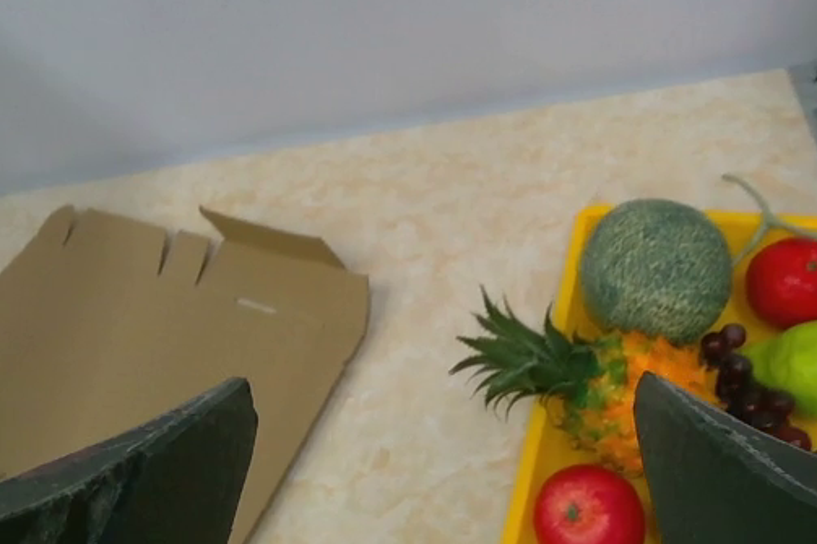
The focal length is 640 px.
Question: Scanning the image from right to left, would you reach the red apple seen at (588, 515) before or after the gripper?
[1] after
[2] before
Answer: 2

Question: After a quarter turn to the right, which edge would the red apple be closer to, the top or bottom?
[1] bottom
[2] top
Answer: 1

